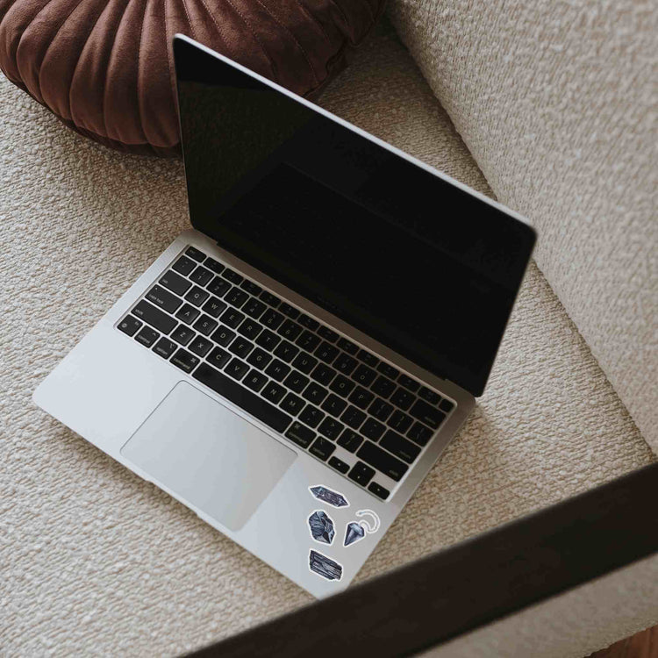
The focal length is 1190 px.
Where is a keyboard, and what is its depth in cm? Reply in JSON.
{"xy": [288, 370], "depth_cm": 101.9}
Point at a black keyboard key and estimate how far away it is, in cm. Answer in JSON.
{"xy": [242, 397], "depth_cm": 101.3}
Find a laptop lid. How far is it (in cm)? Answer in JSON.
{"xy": [347, 219], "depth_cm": 95.6}
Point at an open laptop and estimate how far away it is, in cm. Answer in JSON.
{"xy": [297, 325], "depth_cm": 103.7}
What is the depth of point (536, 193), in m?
1.03
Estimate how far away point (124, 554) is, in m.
0.97
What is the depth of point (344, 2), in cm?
107.4
